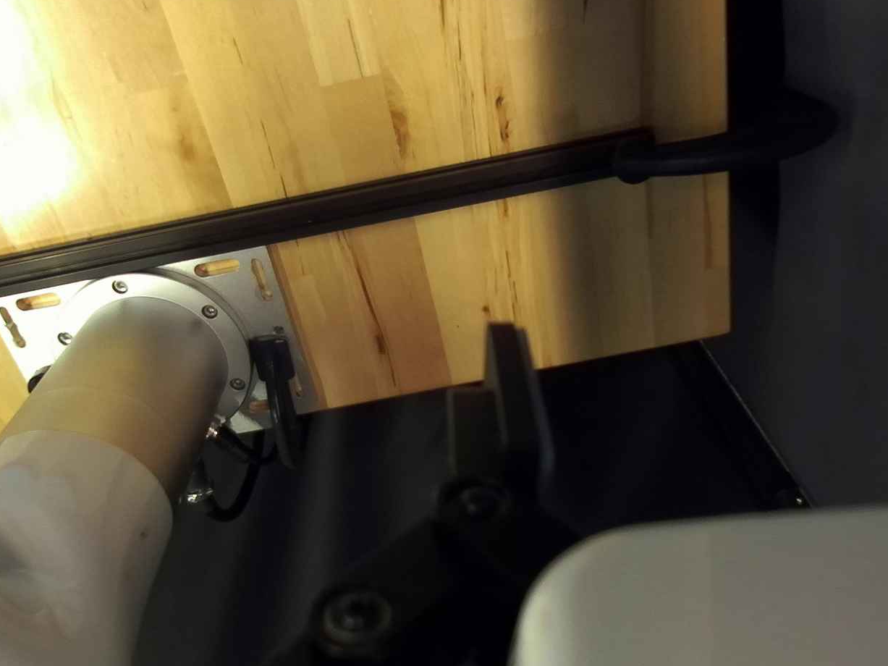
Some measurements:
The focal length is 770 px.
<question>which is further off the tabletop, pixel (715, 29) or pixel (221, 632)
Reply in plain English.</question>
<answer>Of pixel (715, 29) and pixel (221, 632), pixel (221, 632) is higher.</answer>
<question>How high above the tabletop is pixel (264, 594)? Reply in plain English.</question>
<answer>Relative to the tabletop, the height of pixel (264, 594) is 3.1 cm.</answer>
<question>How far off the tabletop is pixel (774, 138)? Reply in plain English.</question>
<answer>Pixel (774, 138) is 4.0 cm above the tabletop.</answer>
